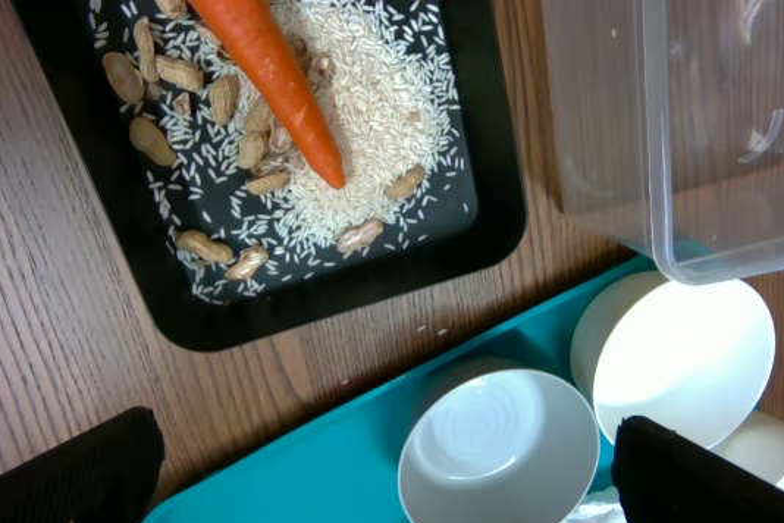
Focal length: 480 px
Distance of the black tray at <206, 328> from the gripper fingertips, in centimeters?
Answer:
The gap between the jaw tips and the black tray at <206, 328> is about 17 centimeters.
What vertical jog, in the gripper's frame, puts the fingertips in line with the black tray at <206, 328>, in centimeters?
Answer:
In gripper coordinates, the vertical correction needed to align with the black tray at <206, 328> is 6 centimeters down.
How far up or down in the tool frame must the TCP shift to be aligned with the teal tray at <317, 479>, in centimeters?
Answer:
The gripper's vertical error to the teal tray at <317, 479>, expressed in its own frame, is 18 centimeters down.
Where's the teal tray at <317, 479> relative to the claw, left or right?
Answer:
Horizontally, the teal tray at <317, 479> is offset from the gripper to the left.
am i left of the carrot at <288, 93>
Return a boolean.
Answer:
false
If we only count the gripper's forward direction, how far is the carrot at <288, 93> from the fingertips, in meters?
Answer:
Only counting the approach direction, the carrot at <288, 93> is forward of the fingertip plane by 0.15 meters.
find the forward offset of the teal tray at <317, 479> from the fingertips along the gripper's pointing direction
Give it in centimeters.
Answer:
The approach depth from the fingertips to the teal tray at <317, 479> is about 14 centimeters.
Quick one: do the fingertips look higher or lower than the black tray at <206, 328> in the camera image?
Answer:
In the camera image, the fingertips appear lower than the black tray at <206, 328>.
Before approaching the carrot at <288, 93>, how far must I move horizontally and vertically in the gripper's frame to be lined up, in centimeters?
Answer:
To line the gripper up with the carrot at <288, 93> in its own frame, it should move 4 centimeters left and 5 centimeters up.
